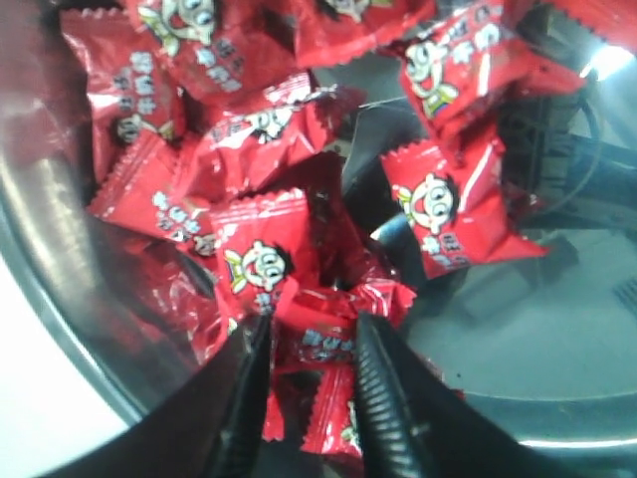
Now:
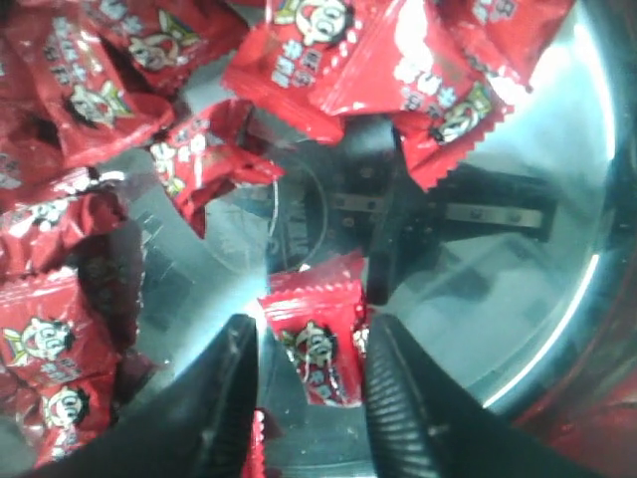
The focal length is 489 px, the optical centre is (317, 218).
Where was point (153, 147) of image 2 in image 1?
[411, 49]
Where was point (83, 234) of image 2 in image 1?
[313, 149]
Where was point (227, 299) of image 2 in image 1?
hidden
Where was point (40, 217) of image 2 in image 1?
[259, 129]
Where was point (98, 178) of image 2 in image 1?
[315, 89]
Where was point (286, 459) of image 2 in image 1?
hidden
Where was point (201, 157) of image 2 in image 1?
[491, 54]
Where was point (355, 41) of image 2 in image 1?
out of view
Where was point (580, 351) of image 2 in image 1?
out of view
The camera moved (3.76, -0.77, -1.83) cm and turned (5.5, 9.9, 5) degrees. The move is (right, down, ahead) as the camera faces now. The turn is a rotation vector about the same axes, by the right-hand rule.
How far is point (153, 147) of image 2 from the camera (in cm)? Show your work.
Match in image 1: (411, 49)
Lens distortion: small
Without the rotation = (411, 49) rotated by (-5.5, -9.9, -5) degrees = (312, 99)
Disparity in x = 312 - 153 = 159 px
Pixels from centre = 312 - 317 = -5 px
Depth = (focal length * move right - pixels from centre * move ahead) / disparity = (489 * 3.76 - (-5) * (-1.83)) / 159 = (1838.64 - 9.15) / 159 = 1829.49 / 159 = 11.5 cm
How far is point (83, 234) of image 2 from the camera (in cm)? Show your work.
Match in image 1: (313, 149)
Lens distortion: small
Without the rotation = (313, 149) rotated by (-5.5, -9.9, -5) degrees = (224, 200)
Disparity in x = 224 - 83 = 141 px
Pixels from centre = 224 - 317 = -93 px
Depth = (focal length * move right - pixels from centre * move ahead) / disparity = (489 * 3.76 - (-93) * (-1.83)) / 141 = (1838.64 - 170.19) / 141 = 1668.45 / 141 = 11.8 cm
